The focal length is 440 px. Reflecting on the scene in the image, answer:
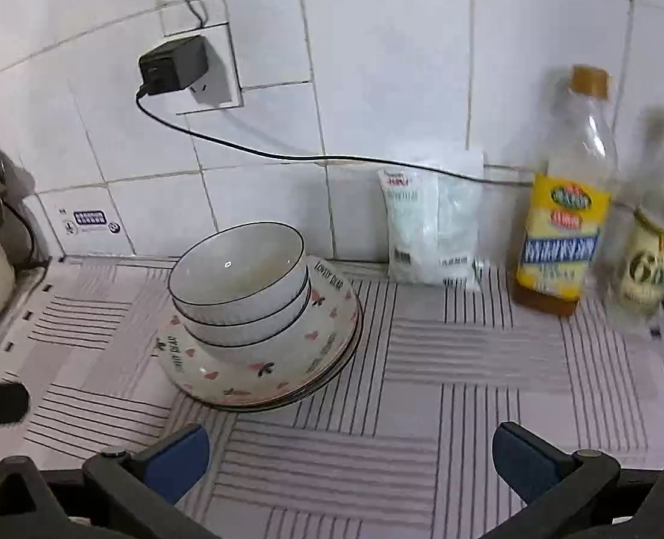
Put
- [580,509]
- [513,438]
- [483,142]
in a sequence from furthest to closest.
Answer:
[483,142], [513,438], [580,509]

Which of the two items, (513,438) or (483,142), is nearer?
(513,438)

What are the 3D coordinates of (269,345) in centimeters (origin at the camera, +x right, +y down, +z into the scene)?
(-5.5, 6.7, 39.4)

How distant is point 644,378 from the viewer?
0.380 metres

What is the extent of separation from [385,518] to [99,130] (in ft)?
1.814

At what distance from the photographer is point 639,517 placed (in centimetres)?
5.3

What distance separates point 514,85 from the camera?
39.4cm

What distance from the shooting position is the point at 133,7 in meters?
0.399

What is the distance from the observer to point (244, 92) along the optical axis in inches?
17.93

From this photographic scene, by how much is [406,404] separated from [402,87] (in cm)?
31.1

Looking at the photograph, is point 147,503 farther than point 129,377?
No

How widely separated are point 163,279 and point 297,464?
0.339m

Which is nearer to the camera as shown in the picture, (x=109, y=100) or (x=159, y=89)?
(x=159, y=89)

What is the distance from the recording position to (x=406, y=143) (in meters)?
0.463

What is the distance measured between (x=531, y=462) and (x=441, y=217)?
0.377 metres

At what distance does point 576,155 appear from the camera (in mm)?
360

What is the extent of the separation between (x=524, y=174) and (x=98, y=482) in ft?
1.583

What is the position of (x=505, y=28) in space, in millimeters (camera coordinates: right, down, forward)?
(159, -234, 359)

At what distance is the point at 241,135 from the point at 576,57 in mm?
366

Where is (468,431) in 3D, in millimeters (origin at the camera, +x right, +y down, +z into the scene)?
(122, 143, 369)

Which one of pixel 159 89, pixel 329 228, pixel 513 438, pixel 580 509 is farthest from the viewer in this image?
pixel 329 228

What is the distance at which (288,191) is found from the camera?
0.532 metres

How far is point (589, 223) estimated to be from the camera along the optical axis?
0.377 meters
